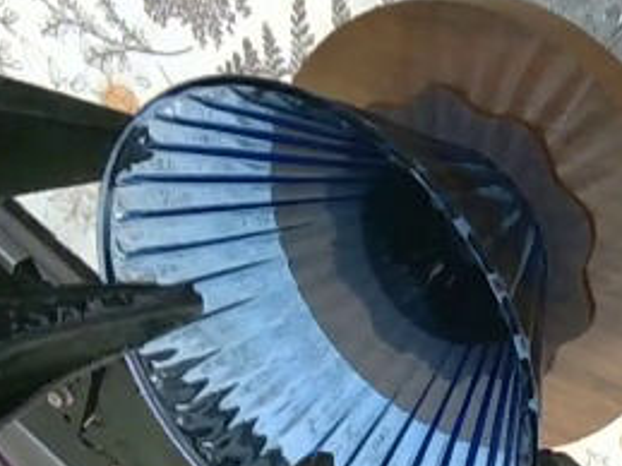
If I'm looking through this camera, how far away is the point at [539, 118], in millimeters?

175 mm

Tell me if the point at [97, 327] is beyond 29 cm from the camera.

no

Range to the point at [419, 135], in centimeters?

16.5 cm

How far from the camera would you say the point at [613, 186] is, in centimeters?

16.9 cm

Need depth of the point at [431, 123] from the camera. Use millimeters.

188 mm

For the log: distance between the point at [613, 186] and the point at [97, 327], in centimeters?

9.3 cm

